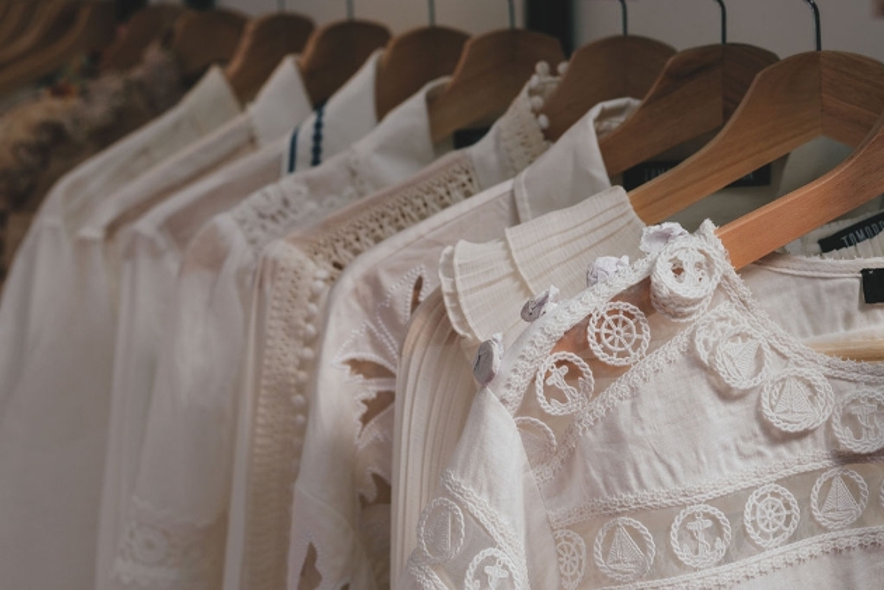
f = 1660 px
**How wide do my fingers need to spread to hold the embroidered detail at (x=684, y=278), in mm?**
about 44 mm

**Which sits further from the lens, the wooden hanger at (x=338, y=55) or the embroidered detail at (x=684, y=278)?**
the wooden hanger

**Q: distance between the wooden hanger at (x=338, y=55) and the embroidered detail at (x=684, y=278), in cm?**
about 75.8 cm

